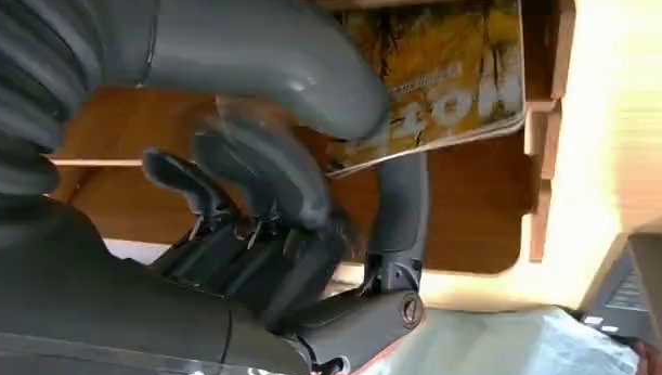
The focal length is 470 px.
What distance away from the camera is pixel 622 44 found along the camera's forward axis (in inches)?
8.41

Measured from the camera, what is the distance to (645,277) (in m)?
0.307

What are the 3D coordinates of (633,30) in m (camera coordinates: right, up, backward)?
(0.140, 0.073, -0.207)

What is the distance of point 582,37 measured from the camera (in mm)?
216

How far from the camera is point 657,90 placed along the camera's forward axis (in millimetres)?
230

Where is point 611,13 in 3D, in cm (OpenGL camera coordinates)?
(12.7, 7.9, -20.2)

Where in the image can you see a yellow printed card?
[450, 66]

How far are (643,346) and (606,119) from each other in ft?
1.367

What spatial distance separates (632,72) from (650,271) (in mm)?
166

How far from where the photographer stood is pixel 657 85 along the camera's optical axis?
0.228m

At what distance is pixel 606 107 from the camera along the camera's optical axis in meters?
0.249

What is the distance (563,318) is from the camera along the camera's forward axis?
533mm

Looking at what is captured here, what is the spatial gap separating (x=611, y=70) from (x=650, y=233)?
0.188m

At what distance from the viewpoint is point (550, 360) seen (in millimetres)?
527
